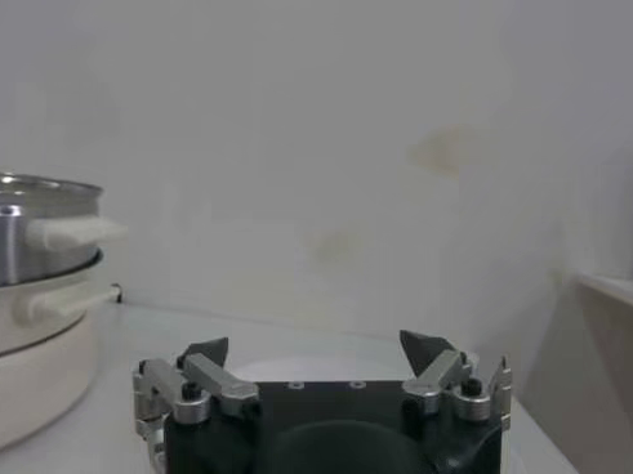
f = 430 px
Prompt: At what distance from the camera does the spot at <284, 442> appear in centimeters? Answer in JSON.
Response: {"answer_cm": 12.9}

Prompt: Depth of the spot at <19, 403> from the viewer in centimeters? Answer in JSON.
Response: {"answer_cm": 34.3}

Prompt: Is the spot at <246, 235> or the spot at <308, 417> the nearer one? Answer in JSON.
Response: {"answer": "spot at <308, 417>"}

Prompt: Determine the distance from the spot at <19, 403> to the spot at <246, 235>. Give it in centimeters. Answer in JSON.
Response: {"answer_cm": 42.5}

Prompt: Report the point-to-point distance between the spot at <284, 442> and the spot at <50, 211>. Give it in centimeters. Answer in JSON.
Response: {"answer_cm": 31.7}

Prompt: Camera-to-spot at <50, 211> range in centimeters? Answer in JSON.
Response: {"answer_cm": 34.7}

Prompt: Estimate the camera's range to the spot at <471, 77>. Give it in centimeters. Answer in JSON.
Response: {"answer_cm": 68.8}

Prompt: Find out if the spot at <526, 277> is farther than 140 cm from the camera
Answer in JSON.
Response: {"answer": false}

